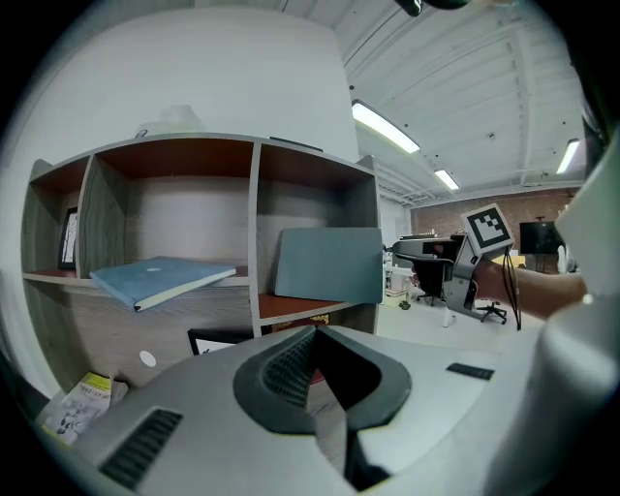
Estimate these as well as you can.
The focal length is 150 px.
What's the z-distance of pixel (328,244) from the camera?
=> 301 mm.
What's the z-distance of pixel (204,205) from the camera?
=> 265 mm.
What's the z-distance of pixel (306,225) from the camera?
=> 367 mm.
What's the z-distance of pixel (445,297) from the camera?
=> 183 mm.
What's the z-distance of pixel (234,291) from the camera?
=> 293 mm.
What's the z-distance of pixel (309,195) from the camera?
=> 368 mm.
